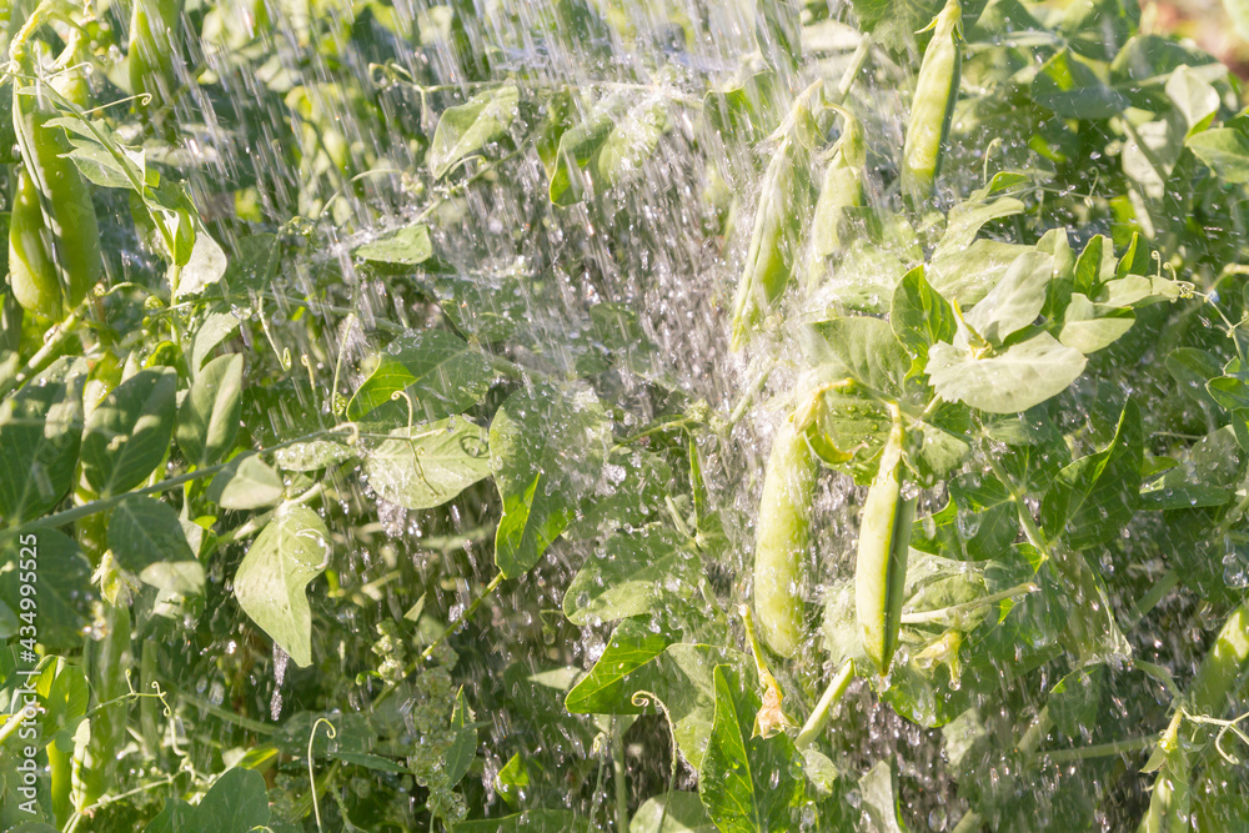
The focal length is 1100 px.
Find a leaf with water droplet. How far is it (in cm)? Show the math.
Position in the image: (285, 578)
Edges: (279, 645), (291, 505)
Size in pixels = √((291 − 279)² + (645 − 505)²) = 141 px
Actual size ≈ 4.1 cm
Depth = focal length × actual size ÷ size in pixels = 1100 × 4.1 ÷ 141 = 32.0 cm
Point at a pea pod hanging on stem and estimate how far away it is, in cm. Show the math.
Position in the image: (884, 552)
Edges: (877, 670), (894, 405)
Size in pixels = √((894 − 877)² + (670 − 405)²) = 266 px
Actual size ≈ 6.4 cm
Depth = focal length × actual size ÷ size in pixels = 1100 × 6.4 ÷ 266 = 26.5 cm
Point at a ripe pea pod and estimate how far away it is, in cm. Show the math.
Position in the image: (51, 206)
Edges: (21, 51), (56, 319)
Size in pixels = √((56 − 21)² + (319 − 51)²) = 270 px
Actual size ≈ 9.1 cm
Depth = focal length × actual size ÷ size in pixels = 1100 × 9.1 ÷ 270 = 37.1 cm
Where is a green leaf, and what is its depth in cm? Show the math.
Position in the image: (542, 467)
Edges: (512, 577), (562, 390)
Size in pixels = √((562 − 512)² + (577 − 390)²) = 194 px
Actual size ≈ 5.7 cm
Depth = focal length × actual size ÷ size in pixels = 1100 × 5.7 ÷ 194 = 32.3 cm
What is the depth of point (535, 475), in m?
0.322
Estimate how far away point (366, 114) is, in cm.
46.6
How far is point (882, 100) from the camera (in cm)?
44.5
